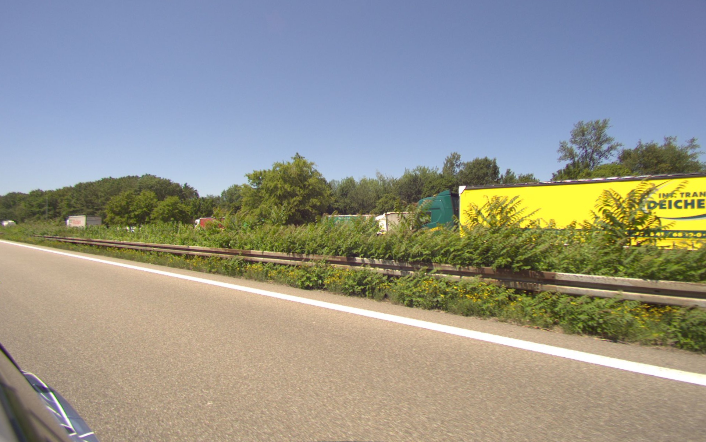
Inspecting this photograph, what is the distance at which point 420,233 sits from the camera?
8183mm

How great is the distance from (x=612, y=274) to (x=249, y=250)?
8840 mm

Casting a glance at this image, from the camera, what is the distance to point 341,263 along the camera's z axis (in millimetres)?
8478

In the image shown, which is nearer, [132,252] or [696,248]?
[696,248]

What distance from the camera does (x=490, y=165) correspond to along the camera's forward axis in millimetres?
77762

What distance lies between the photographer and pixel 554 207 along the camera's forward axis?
1663cm

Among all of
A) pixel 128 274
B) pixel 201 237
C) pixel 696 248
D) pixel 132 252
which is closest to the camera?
pixel 696 248

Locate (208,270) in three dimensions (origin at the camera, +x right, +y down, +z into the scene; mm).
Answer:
(-4360, 1531, 11495)

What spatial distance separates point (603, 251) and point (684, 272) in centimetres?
97

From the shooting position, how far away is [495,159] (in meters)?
75.2

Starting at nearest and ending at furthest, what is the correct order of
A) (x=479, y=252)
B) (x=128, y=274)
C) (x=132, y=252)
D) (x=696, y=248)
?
(x=696, y=248), (x=479, y=252), (x=128, y=274), (x=132, y=252)

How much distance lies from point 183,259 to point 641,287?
13296 millimetres

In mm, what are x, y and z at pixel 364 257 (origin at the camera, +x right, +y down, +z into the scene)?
(378, 837, 8318)

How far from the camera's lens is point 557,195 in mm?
16579

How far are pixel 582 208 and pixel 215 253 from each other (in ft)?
49.6

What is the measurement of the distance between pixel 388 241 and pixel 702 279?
4724 millimetres

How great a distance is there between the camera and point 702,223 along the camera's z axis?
13.4m

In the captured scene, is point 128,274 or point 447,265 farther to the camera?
point 128,274

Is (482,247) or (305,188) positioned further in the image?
(305,188)

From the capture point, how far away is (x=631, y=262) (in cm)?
555

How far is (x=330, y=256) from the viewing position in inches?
353

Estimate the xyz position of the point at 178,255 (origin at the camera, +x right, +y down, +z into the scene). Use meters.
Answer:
(-7.11, 1.47, 15.40)

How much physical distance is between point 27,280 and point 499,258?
1218cm
